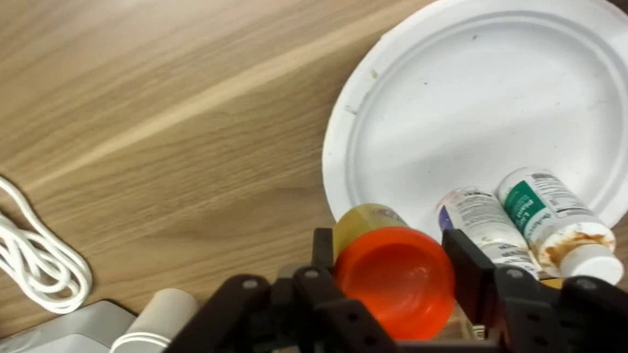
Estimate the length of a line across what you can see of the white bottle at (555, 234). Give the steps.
Physical span ≈ 4.1 cm
Endpoints: (535, 256), (585, 205)
Apparent span = √((585 - 535)² + (256 - 205)²) = 71 px
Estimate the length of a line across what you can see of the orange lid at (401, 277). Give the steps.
Physical span ≈ 4.8 cm
Endpoints: (357, 237), (447, 319)
Apparent span = √((447 - 357)² + (319 - 237)²) = 122 px
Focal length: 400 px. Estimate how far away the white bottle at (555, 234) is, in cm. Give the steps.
Depth = focal length × physical span / apparent span = 400 × 4.1 / 71 = 23.1 cm
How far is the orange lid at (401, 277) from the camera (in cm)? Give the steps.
Depth = focal length × physical span / apparent span = 400 × 4.8 / 122 = 15.7 cm
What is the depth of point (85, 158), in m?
0.308
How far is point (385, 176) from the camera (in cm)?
29.8
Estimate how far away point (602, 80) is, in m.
0.251
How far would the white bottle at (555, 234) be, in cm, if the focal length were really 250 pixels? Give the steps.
Depth = focal length × physical span / apparent span = 250 × 4.1 / 71 = 14.4 cm
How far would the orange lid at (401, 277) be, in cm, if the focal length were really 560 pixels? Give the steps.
Depth = focal length × physical span / apparent span = 560 × 4.8 / 122 = 22.0 cm
